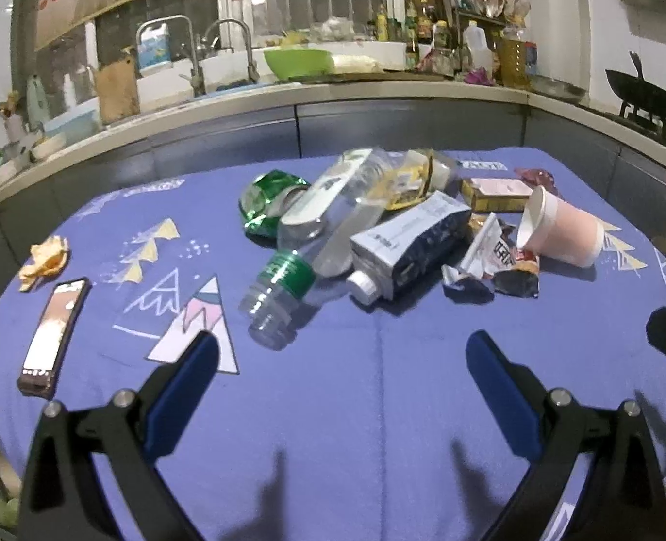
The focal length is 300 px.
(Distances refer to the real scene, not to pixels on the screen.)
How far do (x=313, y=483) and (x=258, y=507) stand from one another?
37mm

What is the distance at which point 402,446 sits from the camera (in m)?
0.155

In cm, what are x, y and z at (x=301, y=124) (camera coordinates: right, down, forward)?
(-7.8, -34.6, 65.1)

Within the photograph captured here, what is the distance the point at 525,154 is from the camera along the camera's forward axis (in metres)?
0.480

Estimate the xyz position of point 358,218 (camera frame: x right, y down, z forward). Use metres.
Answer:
(0.022, -0.046, 0.258)

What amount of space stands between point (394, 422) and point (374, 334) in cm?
7.0

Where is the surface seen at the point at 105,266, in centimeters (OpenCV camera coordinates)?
(-29.8, -0.1, 30.9)

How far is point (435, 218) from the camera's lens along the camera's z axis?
241 mm

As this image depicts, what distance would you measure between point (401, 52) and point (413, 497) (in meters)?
1.360

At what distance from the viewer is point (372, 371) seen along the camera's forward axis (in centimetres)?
19.7

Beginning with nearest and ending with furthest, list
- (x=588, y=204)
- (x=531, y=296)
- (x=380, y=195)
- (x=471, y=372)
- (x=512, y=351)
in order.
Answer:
(x=471, y=372) → (x=512, y=351) → (x=531, y=296) → (x=380, y=195) → (x=588, y=204)

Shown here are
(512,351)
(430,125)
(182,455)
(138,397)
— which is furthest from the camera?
(430,125)

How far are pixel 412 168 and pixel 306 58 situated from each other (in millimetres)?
692

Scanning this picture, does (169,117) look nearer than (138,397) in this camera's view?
No

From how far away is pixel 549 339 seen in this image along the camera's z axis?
0.623ft

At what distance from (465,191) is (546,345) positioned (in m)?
0.230

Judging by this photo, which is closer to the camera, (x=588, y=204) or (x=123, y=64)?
(x=588, y=204)

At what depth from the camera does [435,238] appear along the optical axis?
0.231 metres

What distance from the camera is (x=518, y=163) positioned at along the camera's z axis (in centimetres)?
45.4

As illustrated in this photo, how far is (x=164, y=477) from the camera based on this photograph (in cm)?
13.6

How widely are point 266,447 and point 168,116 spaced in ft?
2.284

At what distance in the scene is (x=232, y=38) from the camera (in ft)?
2.905

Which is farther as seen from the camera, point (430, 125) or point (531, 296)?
point (430, 125)
